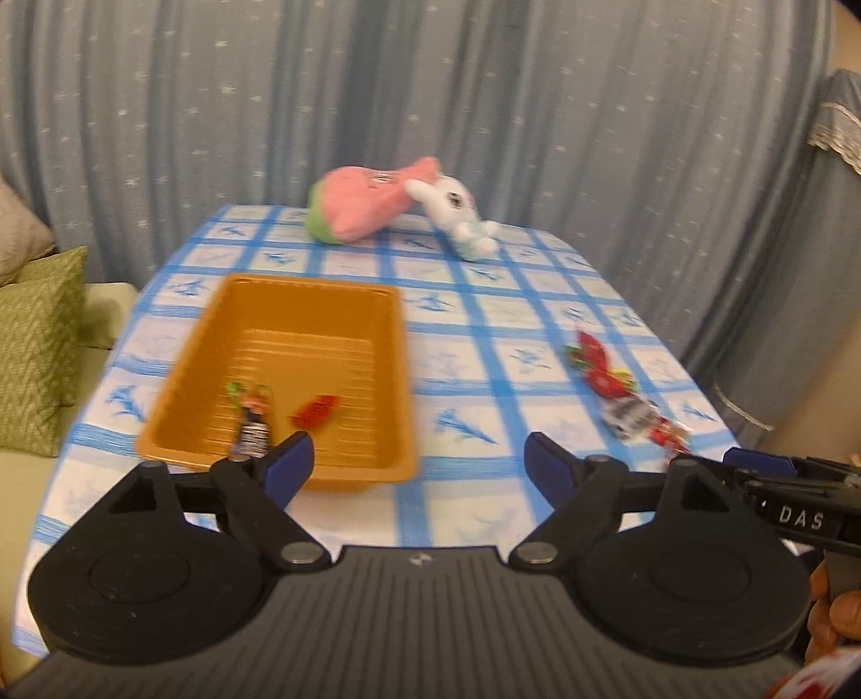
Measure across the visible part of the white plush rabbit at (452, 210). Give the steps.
Actual span ≈ 16.3 cm
Endpoints: (430, 184), (492, 257)
Span in pixels = √((492 − 430)² + (257 − 184)²) = 96 px
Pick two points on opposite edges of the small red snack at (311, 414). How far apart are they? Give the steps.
Actual span ≈ 4.9 cm
Endpoints: (296, 426), (337, 396)
Span in pixels = √((337 − 296)² + (426 − 396)²) = 51 px
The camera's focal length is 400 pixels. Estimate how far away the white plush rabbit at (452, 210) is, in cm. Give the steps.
Distance = focal length × actual span / span in pixels = 400 × 16.3 / 96 = 67.9 cm
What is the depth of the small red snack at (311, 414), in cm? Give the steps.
Distance = focal length × actual span / span in pixels = 400 × 4.9 / 51 = 38.4 cm
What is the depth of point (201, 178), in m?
0.78
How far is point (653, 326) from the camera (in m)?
1.24
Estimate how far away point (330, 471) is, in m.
0.26
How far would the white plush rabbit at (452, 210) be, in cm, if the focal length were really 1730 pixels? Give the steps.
Distance = focal length × actual span / span in pixels = 1730 × 16.3 / 96 = 293.7 cm
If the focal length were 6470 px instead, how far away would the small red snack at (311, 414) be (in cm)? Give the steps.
Distance = focal length × actual span / span in pixels = 6470 × 4.9 / 51 = 621.6 cm
